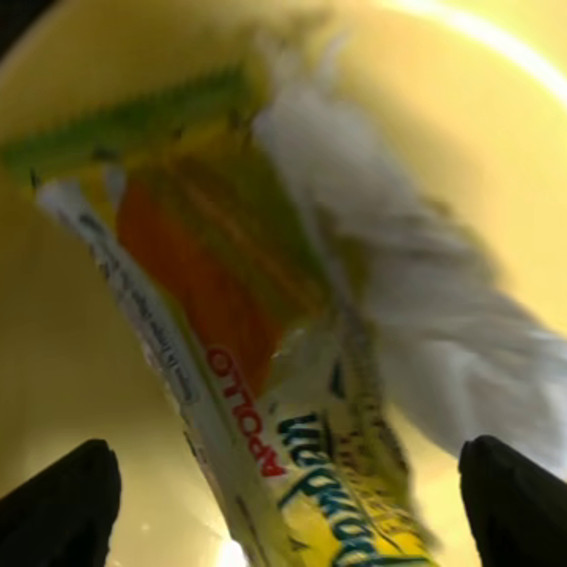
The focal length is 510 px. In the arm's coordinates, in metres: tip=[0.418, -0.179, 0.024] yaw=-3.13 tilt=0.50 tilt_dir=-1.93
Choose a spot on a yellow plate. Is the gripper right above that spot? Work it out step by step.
Yellow plate: at (536, 101)
Spot straight below the gripper: (268, 444)
Gap right in the image ≈ 0.068 m
Gap up in the image ≈ 0.079 m
Image right, in the arm's axes = (cos(yaw), sin(yaw)) = (cos(-3.13), sin(-3.13)) = (-1.000, -0.012)
Image up, in the arm's axes = (-sin(yaw), cos(yaw)) = (0.012, -1.000)
Move = gap right × image right + gap up × image up = 0.068 × (-1.000, -0.012) + 0.079 × (0.012, -1.000) = (-0.067, -0.080) m
Target = tip + move = (0.418, -0.179) + (-0.067, -0.080) = (0.351, -0.259) m
Distance to move = √((-0.067)² + (-0.080)²) = 0.104 m
Lined up (within 0.02 m)? 0.104 ≥ 0.02, so no
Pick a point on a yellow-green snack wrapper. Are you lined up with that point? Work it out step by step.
Yellow-green snack wrapper: at (150, 175)
Spot straight below the gripper: (268, 444)
Gap right in the image ≈ -0.024 m
Gap up in the image ≈ 0.055 m
Image right, in the arm's axes = (cos(yaw), sin(yaw)) = (cos(-3.13), sin(-3.13)) = (-1.000, -0.012)
Image up, in the arm's axes = (-sin(yaw), cos(yaw)) = (0.012, -1.000)
Move = gap right × image right + gap up × image up = -0.024 × (-1.000, -0.012) + 0.055 × (0.012, -1.000) = (0.025, -0.055) m
Target = tip + move = (0.418, -0.179) + (0.025, -0.055) = (0.443, -0.234) m
Distance to move = √(0.025² + (-0.055)²) = 0.060 m
Lined up (within 0.02 m)? 0.060 ≥ 0.02, so no
